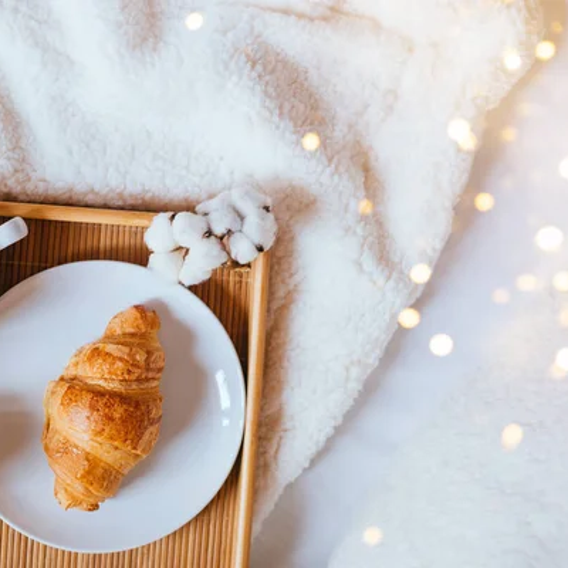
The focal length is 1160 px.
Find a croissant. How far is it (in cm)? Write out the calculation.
Pixel: (105, 409)
Endpoints: (67, 509), (142, 307)
Size in pixels = √((142 - 67)² + (509 - 307)²) = 215 px
Actual size ≈ 13.9 cm
Distance from the camera = focal length × actual size / size in pixels = 1160 × 13.9 / 215 = 75.0 cm
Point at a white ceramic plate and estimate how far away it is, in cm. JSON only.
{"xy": [41, 358], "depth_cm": 79.0}
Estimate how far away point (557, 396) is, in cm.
84.3
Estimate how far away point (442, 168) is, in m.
0.85
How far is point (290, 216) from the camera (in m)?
0.83
